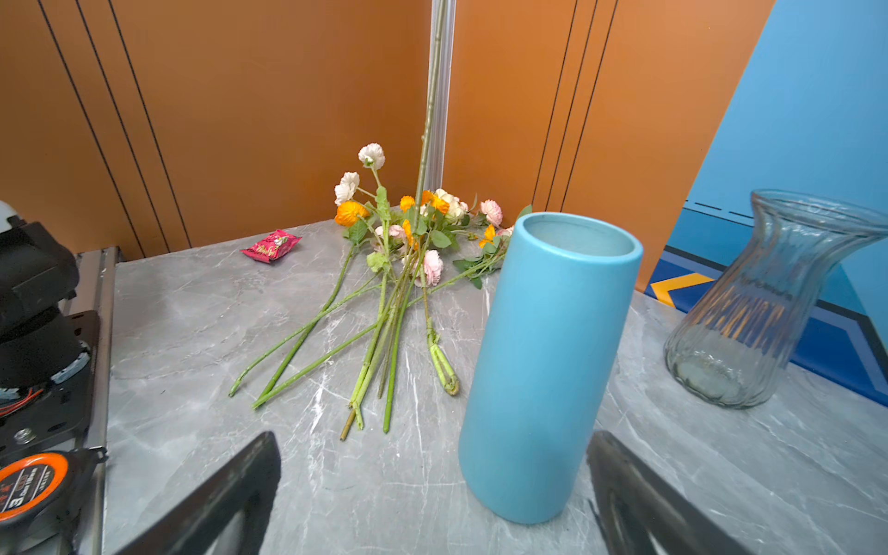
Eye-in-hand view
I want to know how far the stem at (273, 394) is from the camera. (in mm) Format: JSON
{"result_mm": 327}

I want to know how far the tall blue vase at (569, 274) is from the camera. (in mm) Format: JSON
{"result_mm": 160}

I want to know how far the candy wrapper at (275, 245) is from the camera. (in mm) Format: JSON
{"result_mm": 562}

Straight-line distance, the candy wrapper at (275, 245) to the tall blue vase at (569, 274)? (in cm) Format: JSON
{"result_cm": 53.6}

